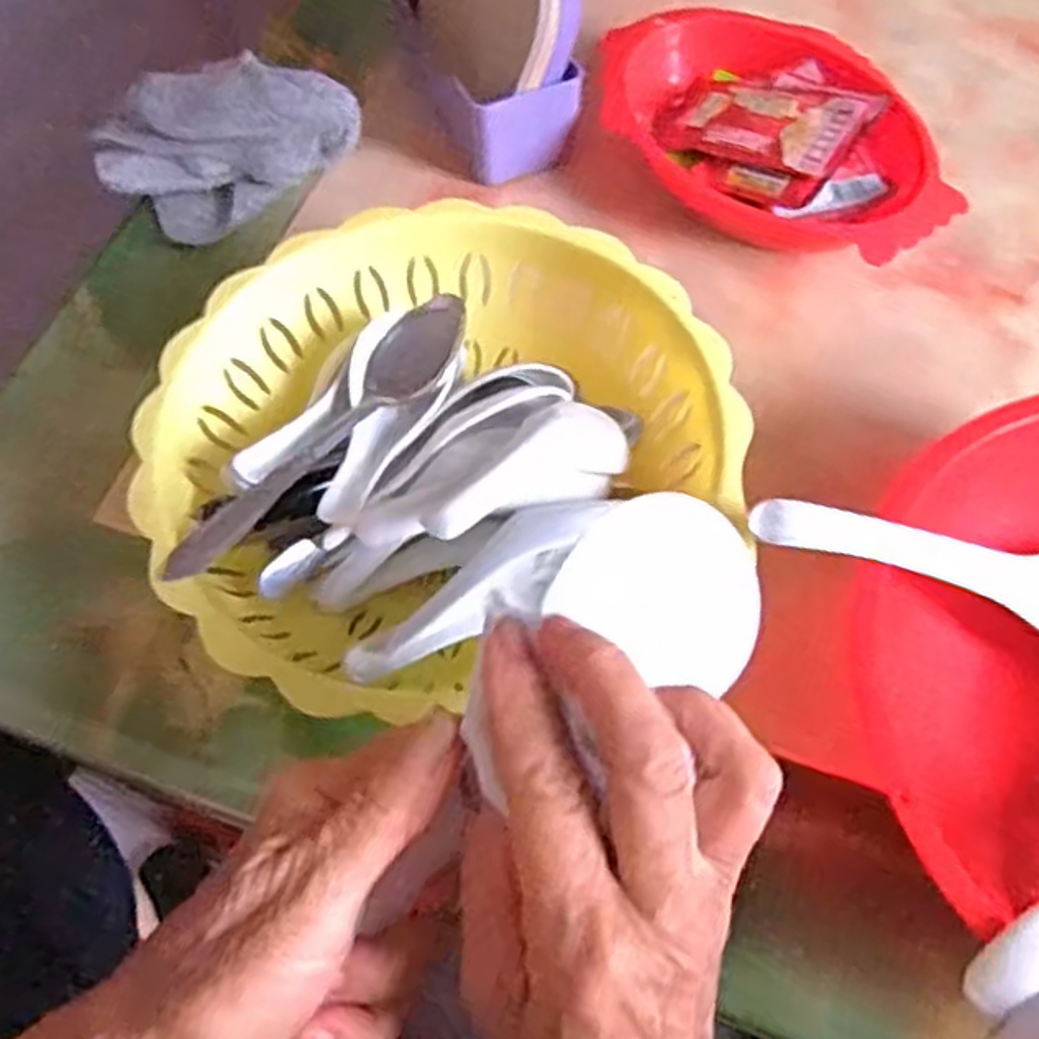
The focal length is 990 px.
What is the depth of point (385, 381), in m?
0.413
